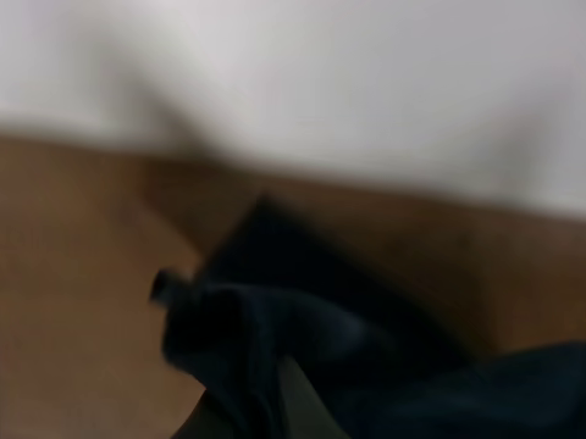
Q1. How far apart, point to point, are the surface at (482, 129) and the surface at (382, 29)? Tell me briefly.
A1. roughly 23.1 centimeters

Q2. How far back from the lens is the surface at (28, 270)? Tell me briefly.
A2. Close to 41.4 centimeters.

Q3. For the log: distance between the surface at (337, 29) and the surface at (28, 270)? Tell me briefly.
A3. approx 41.0 centimeters

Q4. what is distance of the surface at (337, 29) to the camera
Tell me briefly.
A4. It's about 37.5 centimeters away.

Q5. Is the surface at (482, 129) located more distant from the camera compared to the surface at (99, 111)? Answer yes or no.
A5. yes

